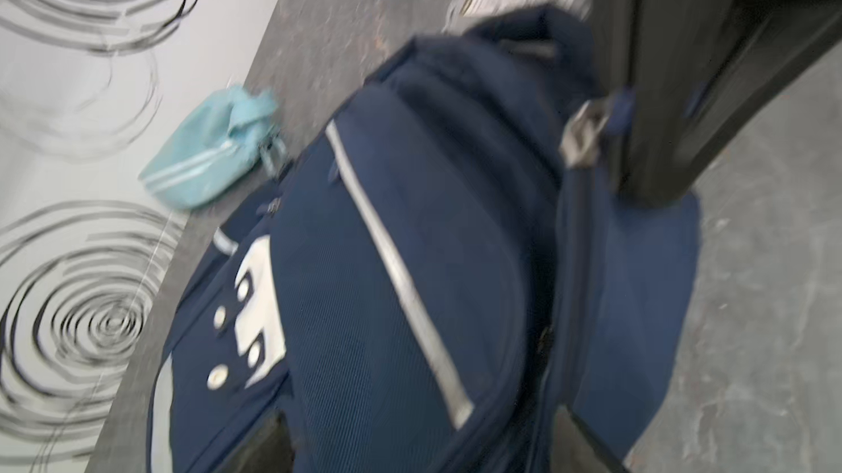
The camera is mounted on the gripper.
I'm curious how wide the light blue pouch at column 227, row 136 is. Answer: 4 inches
